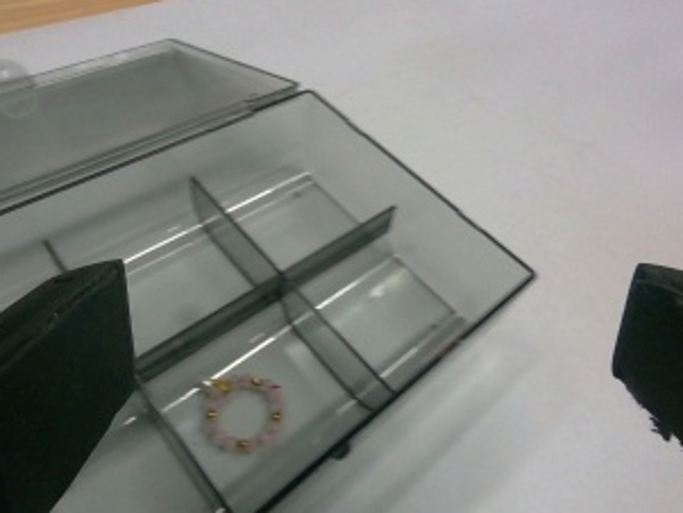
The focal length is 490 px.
Guess how far pixel column 588, row 255 is from the lens. (Unit: millimetres)
About 245 mm
Depth estimate for the box @ column 323, row 203, please. (Unit: millimetres)
About 233 mm
Pick the farther one: pixel column 532, row 12 or pixel column 332, row 232.
Pixel column 532, row 12
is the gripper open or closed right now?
it's open
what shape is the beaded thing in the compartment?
a round ring
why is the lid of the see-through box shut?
the lid isn't shut, it's flipped open.
Which sits in front relative to the camera, pixel column 157, row 341 or pixel column 550, row 291?
Pixel column 157, row 341
